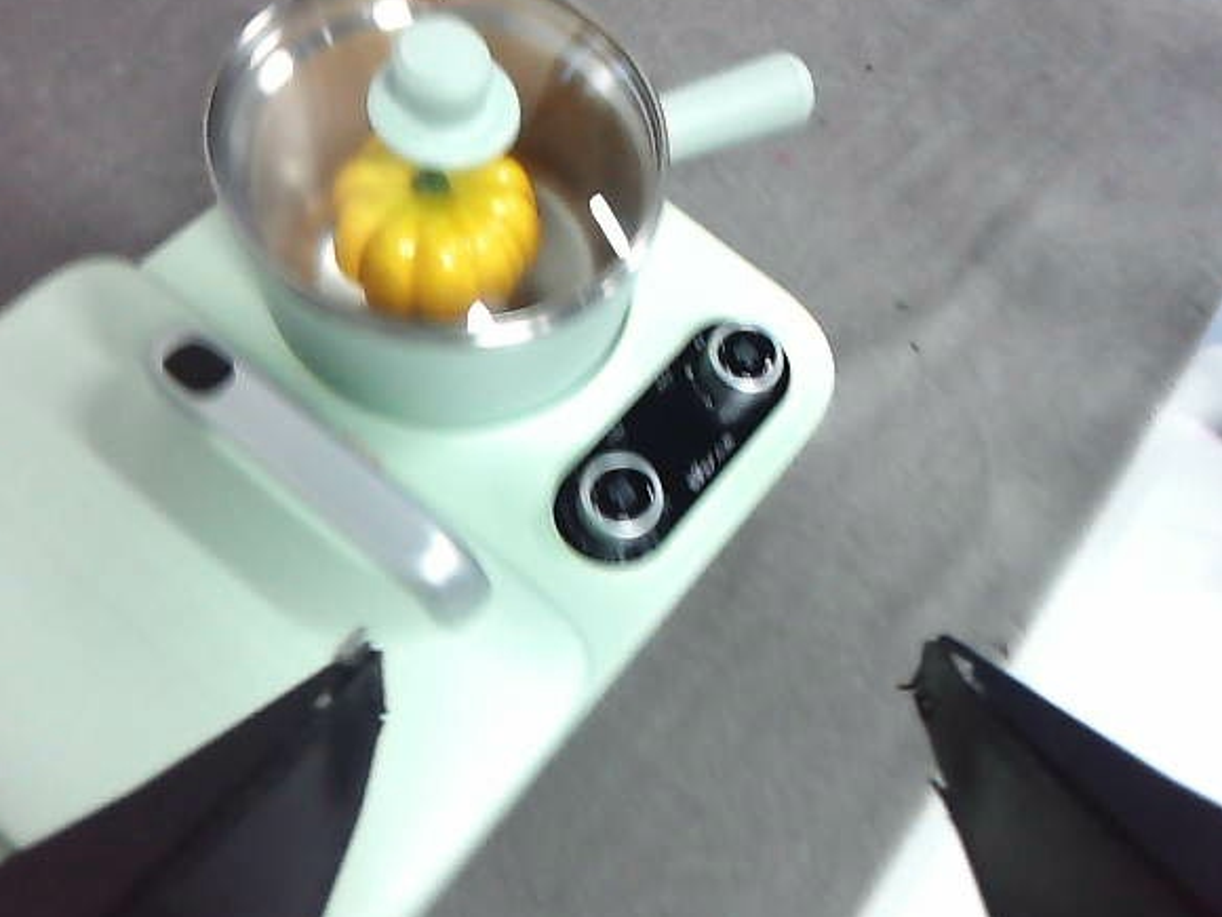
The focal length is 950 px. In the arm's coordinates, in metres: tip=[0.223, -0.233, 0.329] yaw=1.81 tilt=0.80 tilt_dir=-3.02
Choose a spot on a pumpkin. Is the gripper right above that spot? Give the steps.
Pumpkin: pixel (435, 245)
Where the gripper would land: (575, 825)
Error right in the image: about -0.063 m
Error up in the image: about 0.194 m
Image right, in the arm's axes = (cos(yaw), sin(yaw)) = (cos(1.81), sin(1.81)) = (-0.237, 0.972)
Image up, in the arm's axes = (-sin(yaw), cos(yaw)) = (-0.972, -0.237)
Move = error right * image right + error up * image up = -0.063 * (-0.237, 0.972) + 0.194 * (-0.972, -0.237) = (-0.174, -0.107) m
New position = tip + move = (0.223, -0.233) + (-0.174, -0.107) = (0.049, -0.340) m
Distance to move = sqrt((-0.174)^2 + (-0.107)^2) = 0.204 m
Lined up (within 0.02 m)? 0.204 >= 0.02, so no
